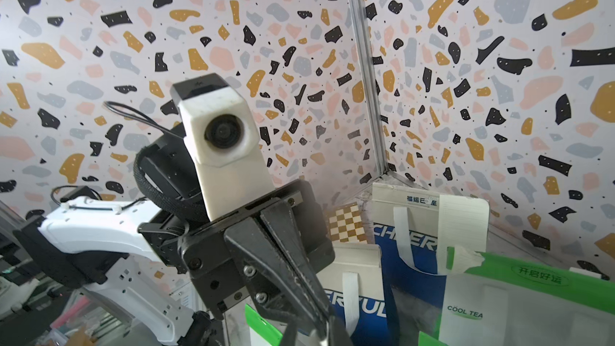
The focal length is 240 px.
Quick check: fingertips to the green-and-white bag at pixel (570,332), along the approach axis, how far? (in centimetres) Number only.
11.9
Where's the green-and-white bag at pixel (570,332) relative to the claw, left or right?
right
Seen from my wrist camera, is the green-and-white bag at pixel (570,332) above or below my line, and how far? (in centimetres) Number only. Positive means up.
-16.6
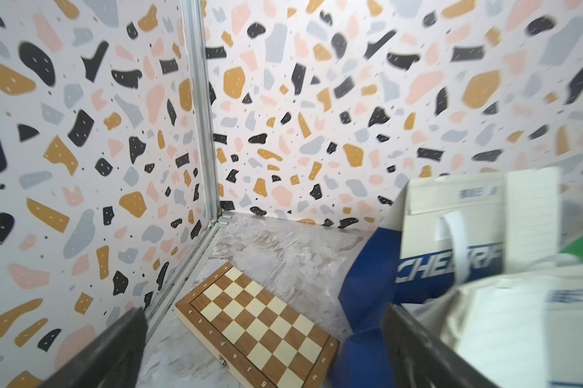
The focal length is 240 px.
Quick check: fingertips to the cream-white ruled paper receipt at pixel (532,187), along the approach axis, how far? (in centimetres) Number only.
16.9
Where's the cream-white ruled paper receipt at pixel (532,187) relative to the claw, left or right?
right
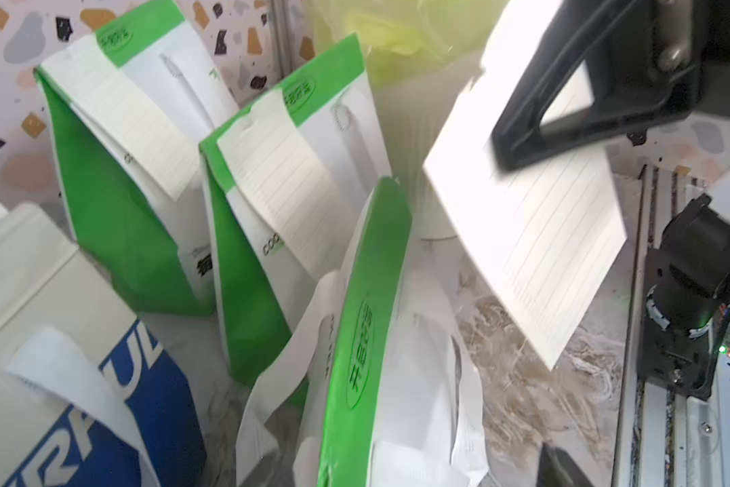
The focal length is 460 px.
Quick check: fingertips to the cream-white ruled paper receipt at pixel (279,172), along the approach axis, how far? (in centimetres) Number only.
23.0
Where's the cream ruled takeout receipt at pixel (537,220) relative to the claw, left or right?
right
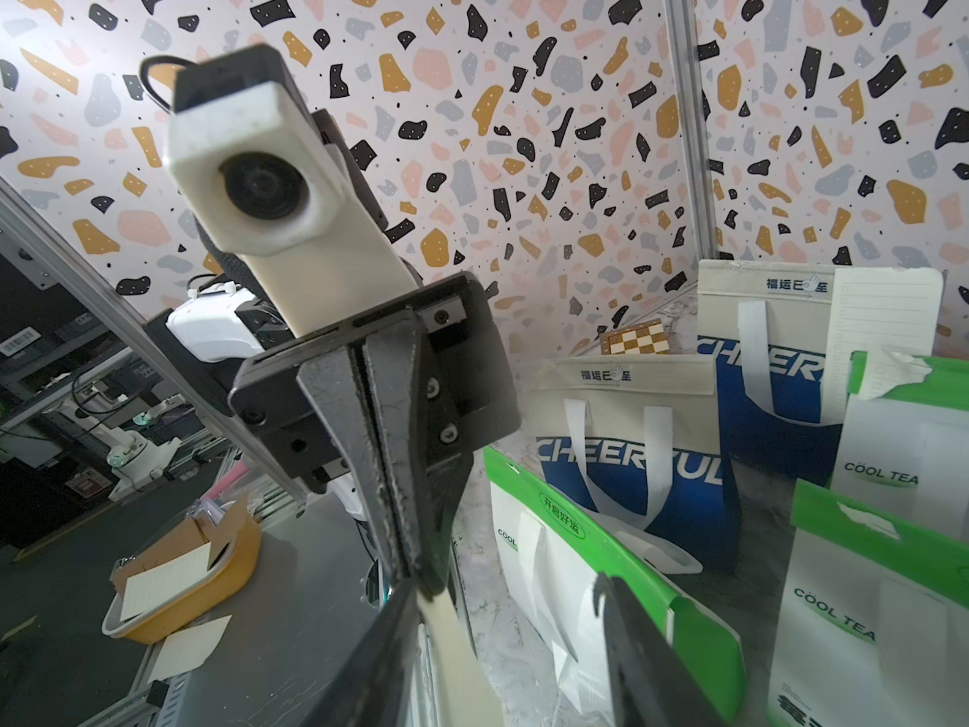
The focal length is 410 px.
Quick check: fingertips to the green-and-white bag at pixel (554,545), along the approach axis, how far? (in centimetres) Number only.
17.0
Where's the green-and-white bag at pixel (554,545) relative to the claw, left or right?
right
